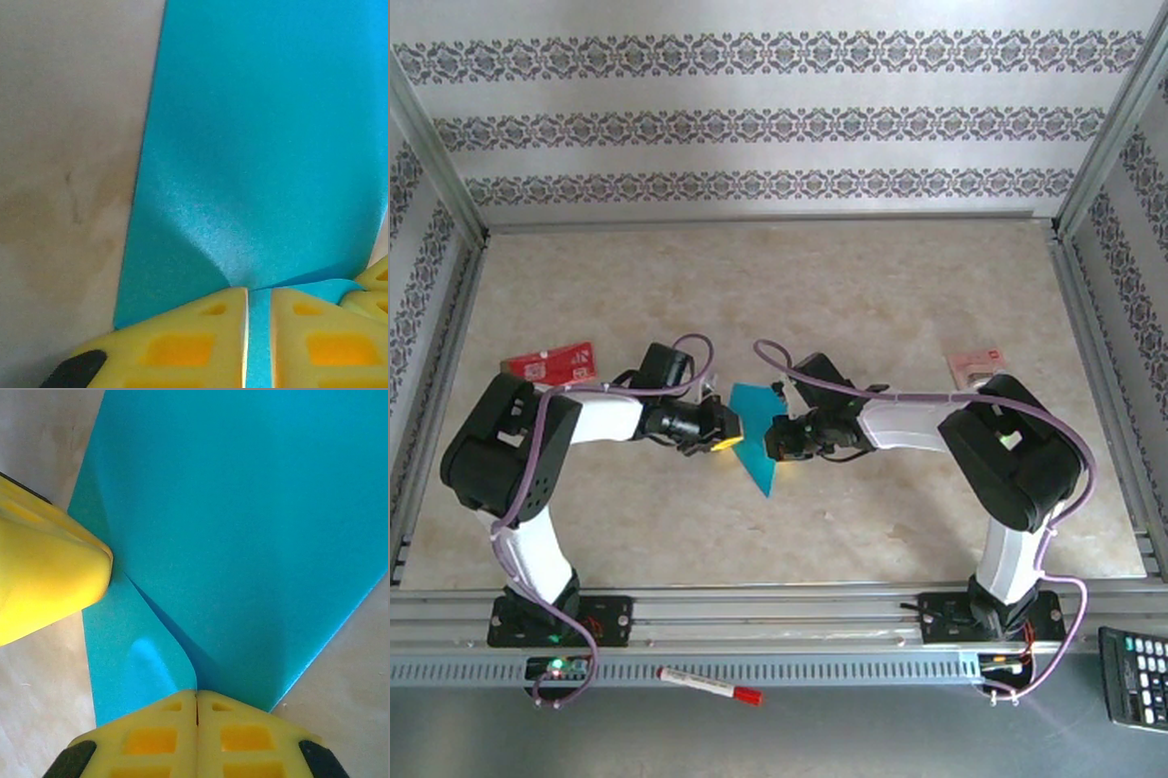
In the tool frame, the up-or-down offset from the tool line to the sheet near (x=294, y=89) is 2 inches up.
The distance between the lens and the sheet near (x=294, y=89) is 3 inches.
